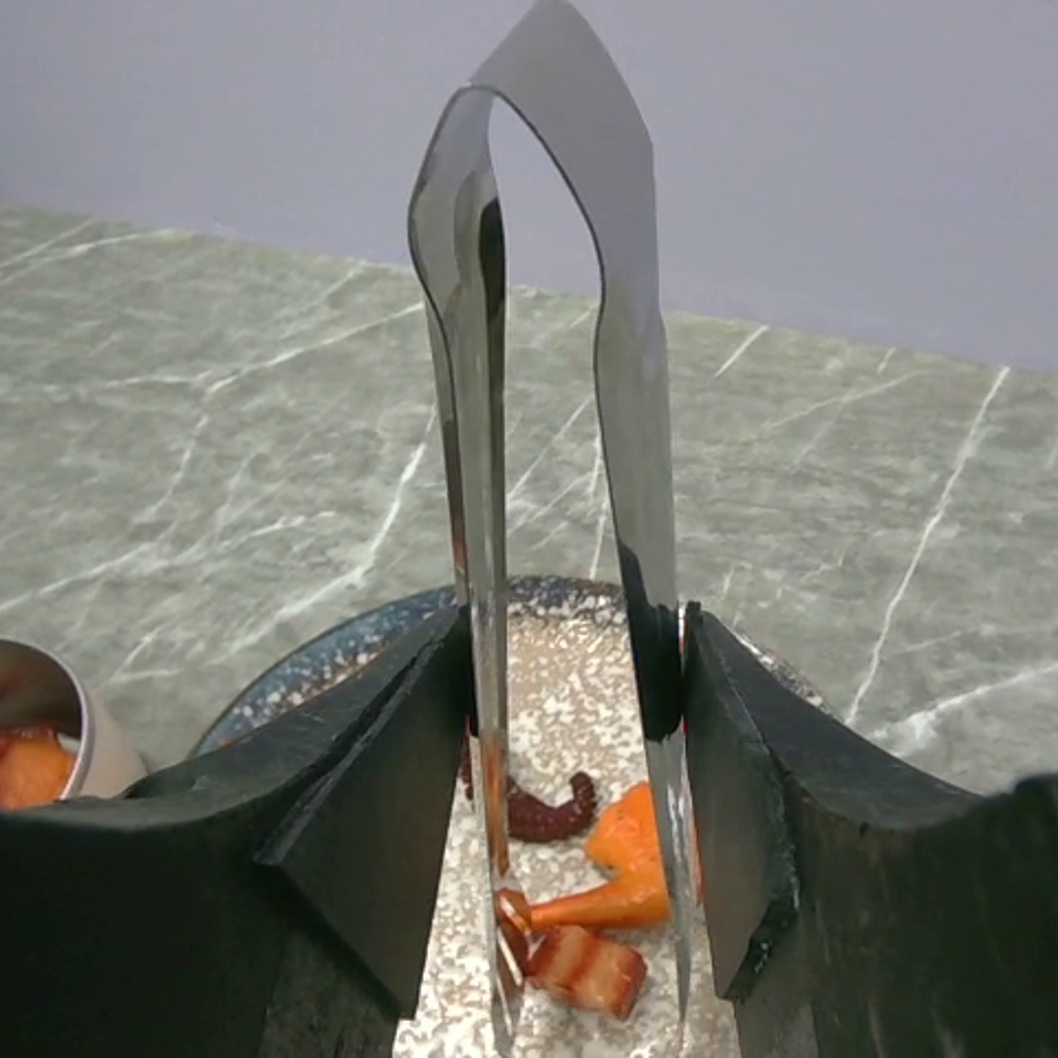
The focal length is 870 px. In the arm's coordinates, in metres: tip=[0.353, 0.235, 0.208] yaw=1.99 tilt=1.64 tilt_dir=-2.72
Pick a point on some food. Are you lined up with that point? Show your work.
Food: at (589, 970)
Going straight down, the gripper lands at: (600, 961)
Error right in the picture ≈ -0.003 m
Error up in the picture ≈ -0.003 m
Picture right, in the arm's axes = (cos(yaw), sin(yaw)) = (cos(1.99), sin(1.99)) = (-0.407, 0.913)
Picture up, in the arm's axes = (-sin(yaw), cos(yaw)) = (-0.913, -0.407)
Move = error right × picture right + error up × picture up = -0.003 × (-0.407, 0.913) + (-0.003) × (-0.913, -0.407) = (0.004, -0.002) m
Target = tip + move = (0.353, 0.235) + (0.004, -0.002) = (0.357, 0.233) m
Distance to move = √(0.004² + (-0.002)²) = 0.004 m
Lined up (within 0.02 m)? 0.004 < 0.02, so yes
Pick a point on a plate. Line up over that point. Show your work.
Plate: at (574, 706)
Going straight down, the gripper lands at: (600, 961)
Error right in the picture ≈ -0.012 m
Error up in the picture ≈ 0.103 m
Picture right, in the arm's axes = (cos(yaw), sin(yaw)) = (cos(1.99), sin(1.99)) = (-0.407, 0.913)
Picture up, in the arm's axes = (-sin(yaw), cos(yaw)) = (-0.913, -0.407)
Move = error right × picture right + error up × picture up = -0.012 × (-0.407, 0.913) + 0.103 × (-0.913, -0.407) = (-0.089, -0.053) m
Target = tip + move = (0.353, 0.235) + (-0.089, -0.053) = (0.264, 0.182) m
Distance to move = √((-0.089)² + (-0.053)²) = 0.104 m
Lined up before moving (within 0.02 m)? 0.104 ≥ 0.02, so no
